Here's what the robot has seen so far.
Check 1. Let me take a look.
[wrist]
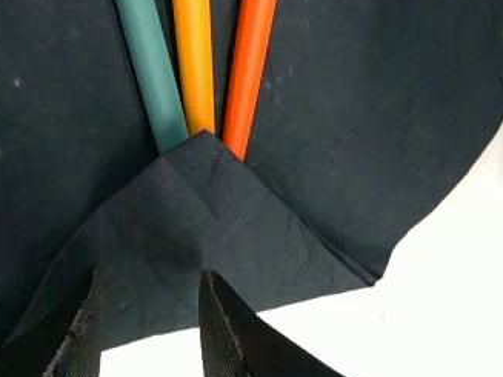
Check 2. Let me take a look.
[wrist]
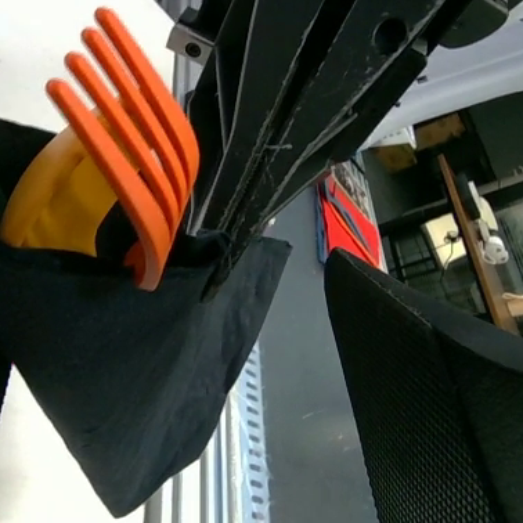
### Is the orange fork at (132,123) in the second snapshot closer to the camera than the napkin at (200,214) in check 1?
yes

